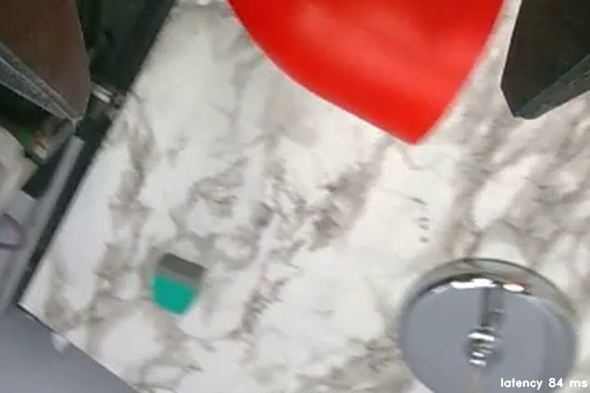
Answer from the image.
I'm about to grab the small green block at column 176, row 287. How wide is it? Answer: Approx. 48 mm
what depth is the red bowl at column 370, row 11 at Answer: Approx. 249 mm
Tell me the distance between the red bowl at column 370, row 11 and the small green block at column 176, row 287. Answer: Approx. 465 mm
